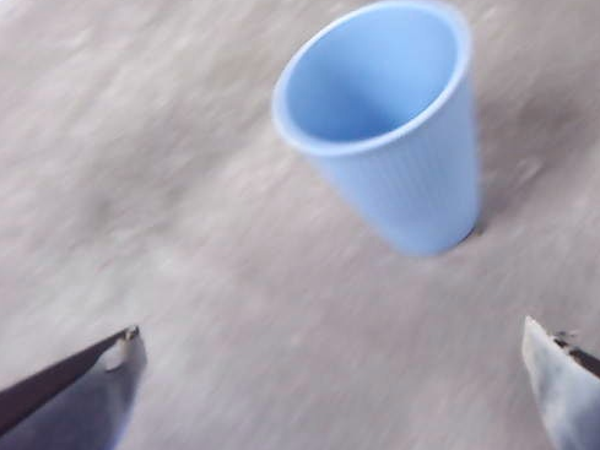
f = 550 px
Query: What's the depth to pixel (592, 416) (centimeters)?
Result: The camera is 10.1 cm from pixel (592, 416).
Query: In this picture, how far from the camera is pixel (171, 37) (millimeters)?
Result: Maybe 532 mm.
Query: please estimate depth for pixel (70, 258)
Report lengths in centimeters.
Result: Roughly 42.3 cm.
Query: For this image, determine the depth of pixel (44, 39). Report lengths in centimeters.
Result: 64.9 cm from the camera.
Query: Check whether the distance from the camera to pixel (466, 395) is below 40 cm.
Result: Yes.
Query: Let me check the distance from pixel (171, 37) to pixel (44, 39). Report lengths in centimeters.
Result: About 20.5 cm, straight-line.
